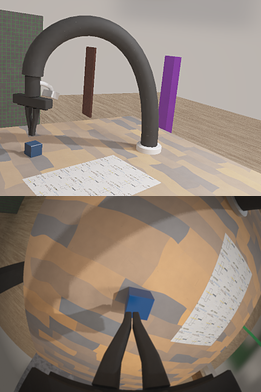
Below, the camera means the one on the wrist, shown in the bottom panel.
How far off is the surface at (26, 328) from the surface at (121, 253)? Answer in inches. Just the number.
103.9

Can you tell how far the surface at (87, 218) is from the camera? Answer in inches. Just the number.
5.0

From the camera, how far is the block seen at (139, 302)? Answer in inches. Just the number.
5.6

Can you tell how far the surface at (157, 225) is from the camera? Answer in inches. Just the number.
5.2

